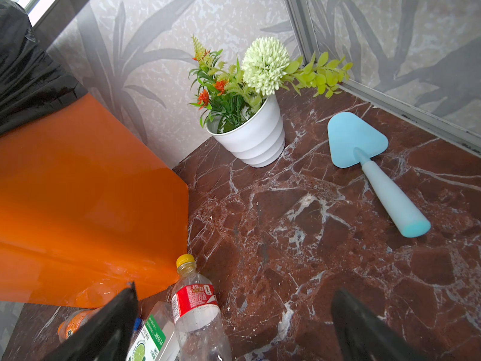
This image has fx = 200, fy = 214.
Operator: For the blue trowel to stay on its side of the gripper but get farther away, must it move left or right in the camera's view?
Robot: Right.
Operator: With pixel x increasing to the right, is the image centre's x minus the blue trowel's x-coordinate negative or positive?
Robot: Negative.
